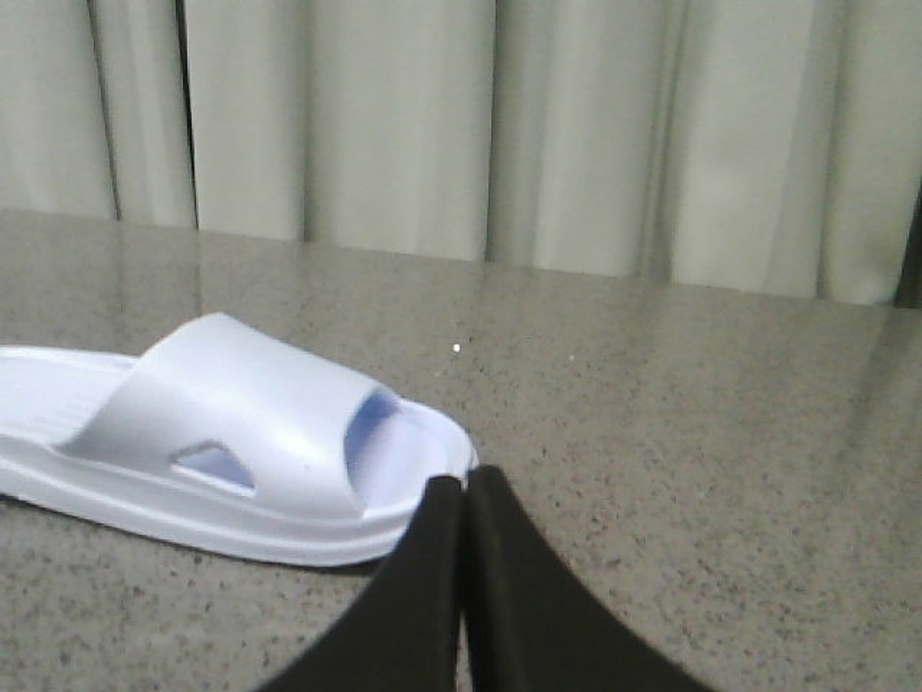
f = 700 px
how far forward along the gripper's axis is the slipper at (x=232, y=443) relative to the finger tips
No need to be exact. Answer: 5 in.
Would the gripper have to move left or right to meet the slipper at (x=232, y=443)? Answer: Left.
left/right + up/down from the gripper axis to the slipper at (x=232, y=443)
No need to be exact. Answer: Left 3 in, down 2 in.
